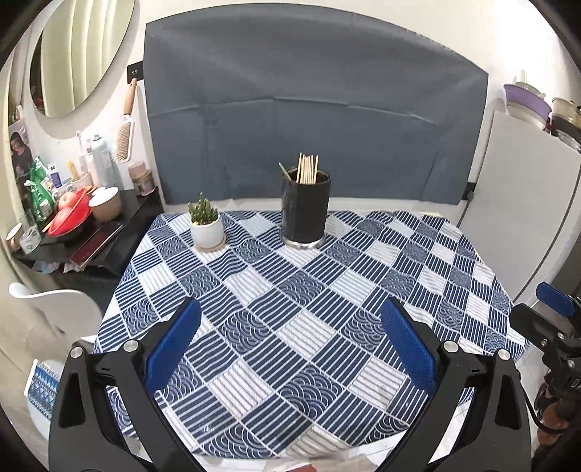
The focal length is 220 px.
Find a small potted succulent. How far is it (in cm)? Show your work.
Position in the image: (206, 222)
Opposite edges: (200, 194), (211, 249)
Size in the image = sqrt((211 - 200)^2 + (249 - 194)^2) = 56 px
Real size ≈ 12.8 cm
Distance = focal length * real size / size in the image = 220 * 12.8 / 56 = 50.3 cm
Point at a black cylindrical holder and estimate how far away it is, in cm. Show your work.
Position in the image: (305, 202)
Opposite edges: (282, 206), (326, 210)
Size in the image = sqrt((326 - 282)^2 + (210 - 206)^2) = 44 px
Real size ≈ 10.0 cm
Distance = focal length * real size / size in the image = 220 * 10.0 / 44 = 50.0 cm
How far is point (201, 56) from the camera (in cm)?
41.6
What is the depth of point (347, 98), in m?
0.53
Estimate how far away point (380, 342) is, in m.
0.34
